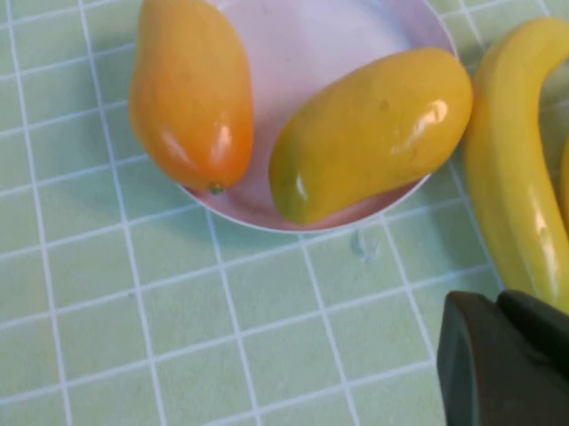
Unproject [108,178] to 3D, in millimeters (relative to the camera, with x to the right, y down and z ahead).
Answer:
(-103, -25, 321)

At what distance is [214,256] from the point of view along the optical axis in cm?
30.2

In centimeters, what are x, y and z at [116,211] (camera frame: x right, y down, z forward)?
(-9.6, -0.5, 31.5)

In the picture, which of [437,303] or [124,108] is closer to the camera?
[437,303]

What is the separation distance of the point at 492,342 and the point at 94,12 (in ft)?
1.15

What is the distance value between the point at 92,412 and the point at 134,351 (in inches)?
1.42

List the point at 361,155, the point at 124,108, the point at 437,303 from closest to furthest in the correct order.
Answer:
the point at 361,155, the point at 437,303, the point at 124,108

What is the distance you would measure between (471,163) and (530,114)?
3.8 cm

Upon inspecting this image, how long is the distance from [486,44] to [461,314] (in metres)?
0.28

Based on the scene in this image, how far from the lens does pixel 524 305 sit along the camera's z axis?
0.10 metres

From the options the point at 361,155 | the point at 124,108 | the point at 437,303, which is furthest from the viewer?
the point at 124,108

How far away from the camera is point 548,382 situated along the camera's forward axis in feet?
0.24

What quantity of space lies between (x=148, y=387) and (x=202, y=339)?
0.120 ft

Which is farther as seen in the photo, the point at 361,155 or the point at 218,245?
the point at 218,245

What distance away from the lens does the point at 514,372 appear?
0.08m

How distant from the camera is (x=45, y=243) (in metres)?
0.31

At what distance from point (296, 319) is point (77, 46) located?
0.744 feet

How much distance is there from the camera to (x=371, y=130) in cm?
25.9

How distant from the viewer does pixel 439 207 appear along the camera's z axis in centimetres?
30.3

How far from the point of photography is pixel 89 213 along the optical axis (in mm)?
315

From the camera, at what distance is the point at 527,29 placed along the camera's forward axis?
11.86 inches

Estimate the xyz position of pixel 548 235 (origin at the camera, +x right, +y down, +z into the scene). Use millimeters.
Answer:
(130, 7, 262)

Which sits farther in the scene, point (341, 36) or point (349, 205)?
point (341, 36)
